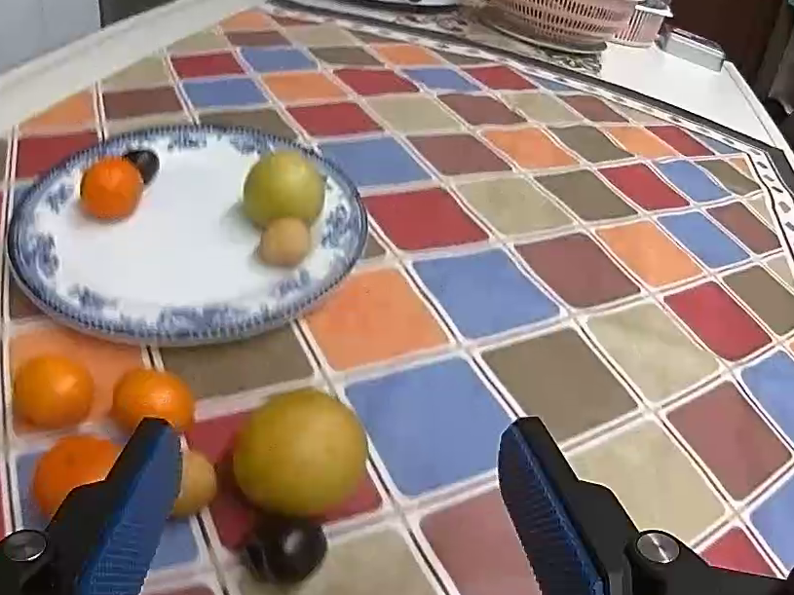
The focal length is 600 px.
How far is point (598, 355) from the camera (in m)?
0.315
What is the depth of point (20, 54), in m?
1.083
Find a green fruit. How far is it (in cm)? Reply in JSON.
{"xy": [301, 449], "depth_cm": 20.5}
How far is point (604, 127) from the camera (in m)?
0.576
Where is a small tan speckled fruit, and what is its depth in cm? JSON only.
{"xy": [198, 480], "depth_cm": 21.2}
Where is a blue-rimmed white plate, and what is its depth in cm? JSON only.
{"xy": [176, 274], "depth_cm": 32.8}
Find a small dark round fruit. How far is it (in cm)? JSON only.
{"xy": [284, 550], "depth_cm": 19.0}
